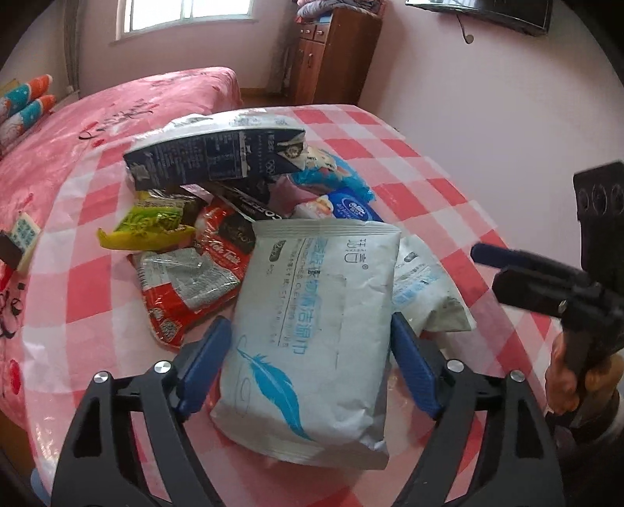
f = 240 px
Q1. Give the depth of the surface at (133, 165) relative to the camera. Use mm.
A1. 120 mm.

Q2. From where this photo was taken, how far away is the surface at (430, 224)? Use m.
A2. 0.248 m.

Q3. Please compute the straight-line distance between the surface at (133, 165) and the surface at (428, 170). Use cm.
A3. 38.0 cm.

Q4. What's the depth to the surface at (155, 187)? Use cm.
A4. 13.4 cm.

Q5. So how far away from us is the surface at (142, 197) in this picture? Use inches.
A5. 5.6 in.

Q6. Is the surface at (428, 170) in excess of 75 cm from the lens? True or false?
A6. False.

